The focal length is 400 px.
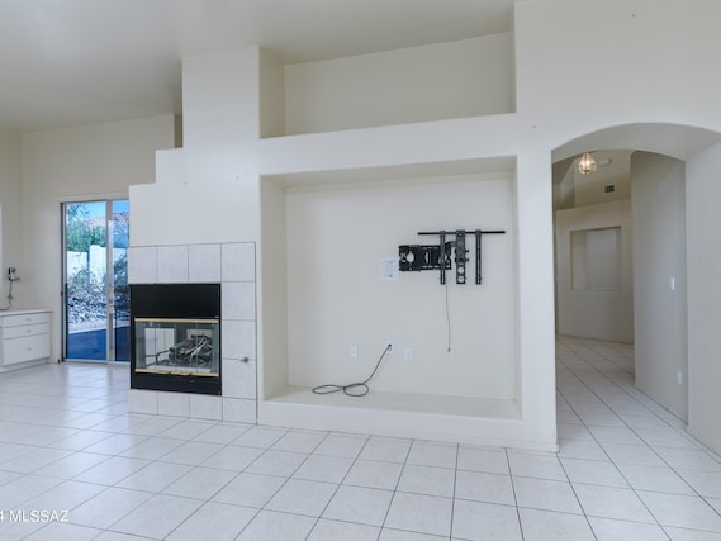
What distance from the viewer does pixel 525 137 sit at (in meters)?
2.97

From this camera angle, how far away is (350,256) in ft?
12.7

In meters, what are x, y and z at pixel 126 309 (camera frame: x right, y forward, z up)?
(-3.32, 5.72, -0.56)

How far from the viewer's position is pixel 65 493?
2437 mm

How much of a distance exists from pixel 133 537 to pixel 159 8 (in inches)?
139

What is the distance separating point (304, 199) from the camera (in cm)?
399

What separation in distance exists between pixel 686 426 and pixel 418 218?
2779 mm

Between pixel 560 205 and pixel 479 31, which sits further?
pixel 560 205

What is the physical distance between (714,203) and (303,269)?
328 cm

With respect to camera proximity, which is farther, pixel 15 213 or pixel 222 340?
pixel 15 213

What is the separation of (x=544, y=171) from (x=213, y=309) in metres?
2.98

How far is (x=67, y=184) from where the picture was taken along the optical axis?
5.87 m

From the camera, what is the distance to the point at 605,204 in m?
7.40

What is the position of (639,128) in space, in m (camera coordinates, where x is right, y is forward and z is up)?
(1.98, 2.83, 1.01)

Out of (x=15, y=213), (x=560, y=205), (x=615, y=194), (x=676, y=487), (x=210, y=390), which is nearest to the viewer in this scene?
(x=676, y=487)

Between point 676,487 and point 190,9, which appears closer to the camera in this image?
point 676,487

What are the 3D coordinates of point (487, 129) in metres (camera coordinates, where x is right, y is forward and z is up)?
(0.97, 3.04, 1.07)

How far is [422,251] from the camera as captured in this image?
12.0ft

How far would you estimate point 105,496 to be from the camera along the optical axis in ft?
7.90

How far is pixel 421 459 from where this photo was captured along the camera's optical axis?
2.83 metres

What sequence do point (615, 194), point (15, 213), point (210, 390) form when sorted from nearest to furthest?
point (210, 390) → point (15, 213) → point (615, 194)

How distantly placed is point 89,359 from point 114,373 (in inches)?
37.3

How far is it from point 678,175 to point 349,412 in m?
3.45
